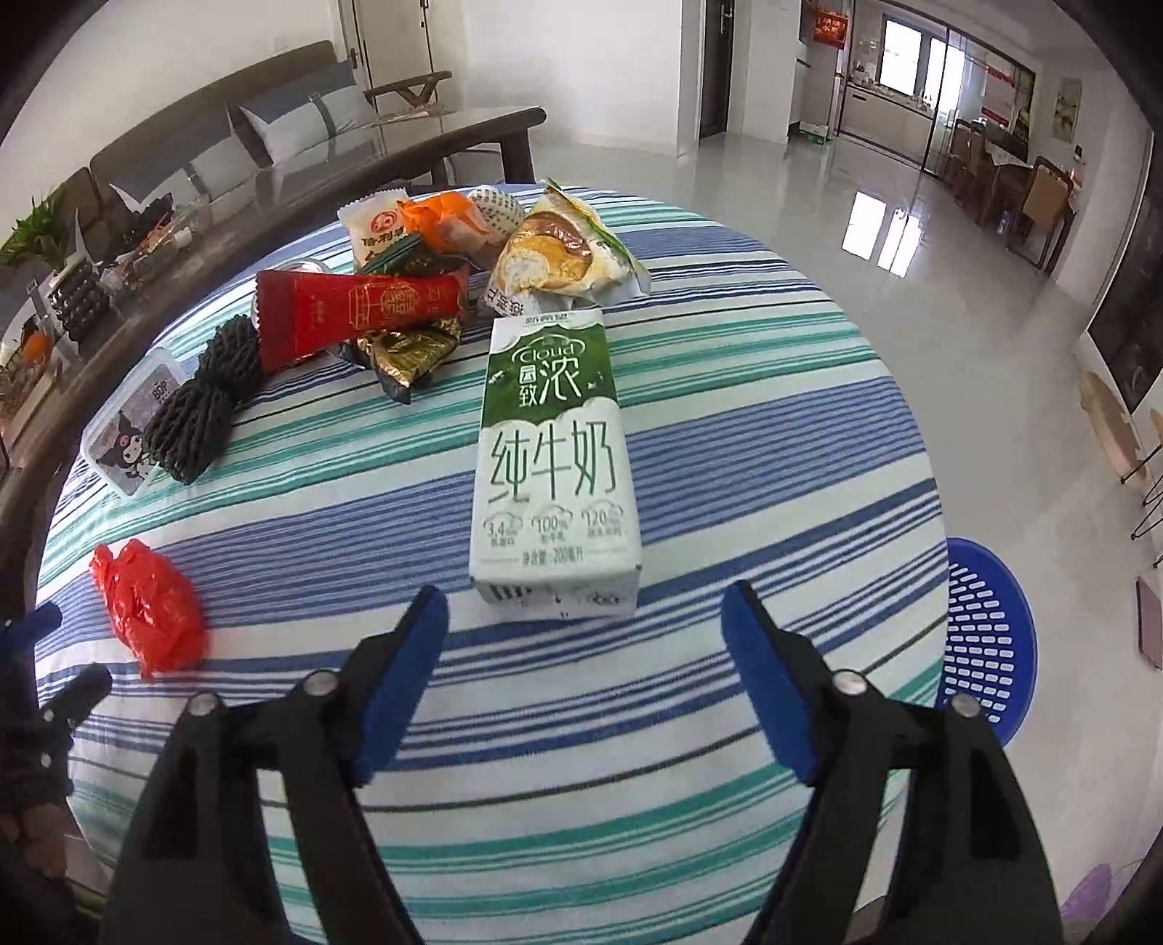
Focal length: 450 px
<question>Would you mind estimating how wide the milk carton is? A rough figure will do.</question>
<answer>about 45 mm</answer>
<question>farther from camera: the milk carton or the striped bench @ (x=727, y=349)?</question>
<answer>the striped bench</answer>
